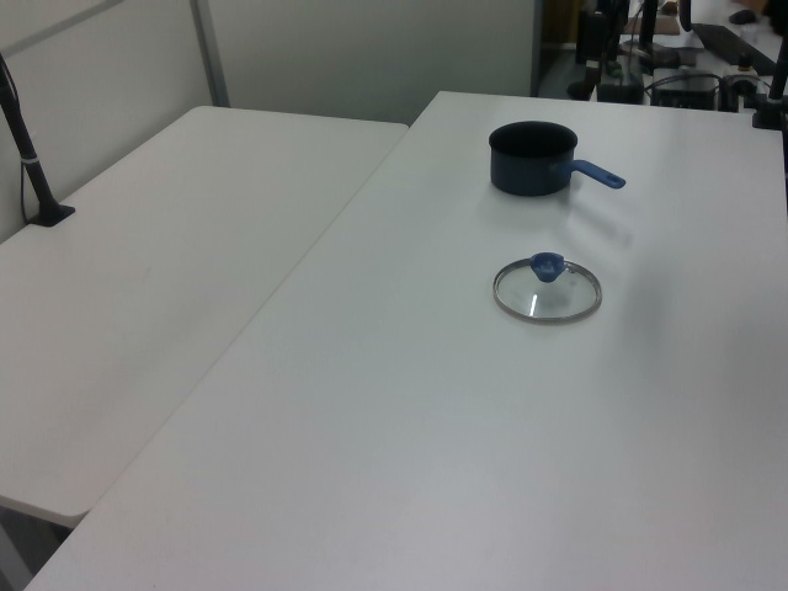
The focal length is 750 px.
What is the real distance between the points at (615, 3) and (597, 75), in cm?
9.6
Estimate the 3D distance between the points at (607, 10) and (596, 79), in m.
0.093
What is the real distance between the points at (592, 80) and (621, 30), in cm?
10.5
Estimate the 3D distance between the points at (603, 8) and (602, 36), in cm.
4.3
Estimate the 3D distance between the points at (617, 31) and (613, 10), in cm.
7.8
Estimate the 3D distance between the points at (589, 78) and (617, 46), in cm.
10.1
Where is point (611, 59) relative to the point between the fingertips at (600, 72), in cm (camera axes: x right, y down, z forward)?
2.4, -2.6, 2.6
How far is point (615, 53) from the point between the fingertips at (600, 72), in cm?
4.7
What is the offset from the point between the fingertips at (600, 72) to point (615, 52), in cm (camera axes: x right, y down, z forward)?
2.7, -3.5, 1.7
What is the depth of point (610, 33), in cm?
102.8
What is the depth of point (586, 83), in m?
1.070
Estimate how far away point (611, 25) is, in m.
1.032
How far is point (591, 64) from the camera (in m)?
1.044
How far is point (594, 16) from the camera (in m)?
0.995
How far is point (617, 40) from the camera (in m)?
1.107
